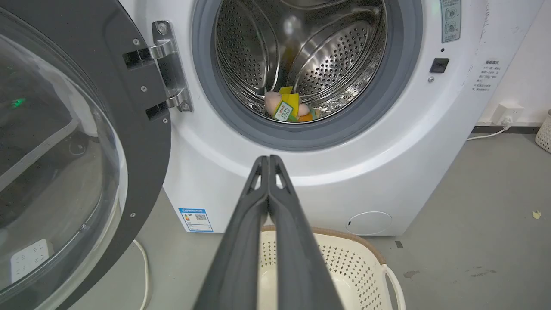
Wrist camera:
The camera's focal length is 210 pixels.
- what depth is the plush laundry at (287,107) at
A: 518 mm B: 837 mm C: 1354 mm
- A: 518 mm
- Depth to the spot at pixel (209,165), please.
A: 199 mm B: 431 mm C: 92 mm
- B: 431 mm
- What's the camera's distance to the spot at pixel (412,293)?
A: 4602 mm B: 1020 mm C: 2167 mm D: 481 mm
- D: 481 mm
